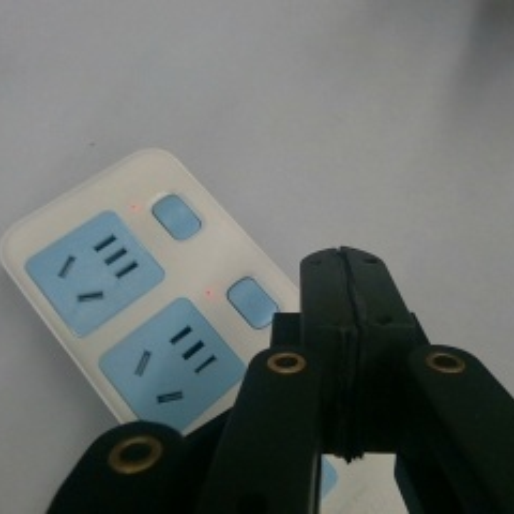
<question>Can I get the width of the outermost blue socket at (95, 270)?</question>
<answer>Approximately 3.4 cm</answer>
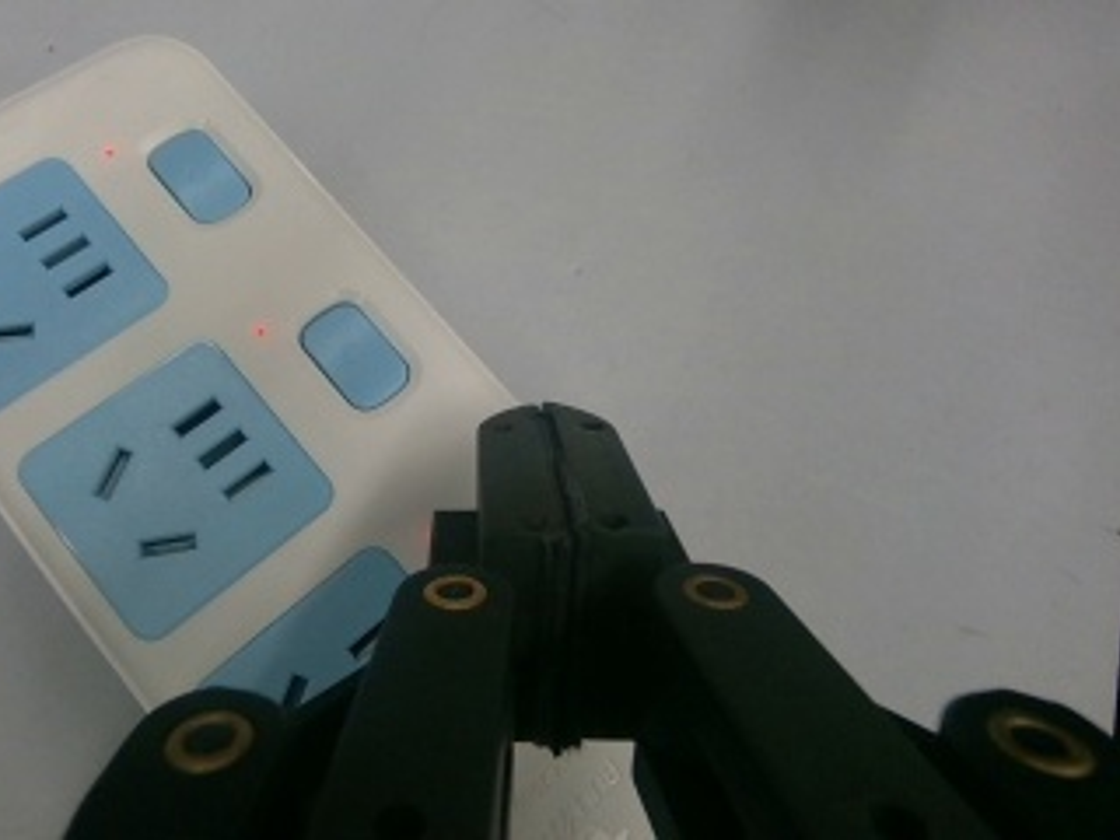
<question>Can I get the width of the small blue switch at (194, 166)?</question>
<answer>Approximately 1.1 cm</answer>
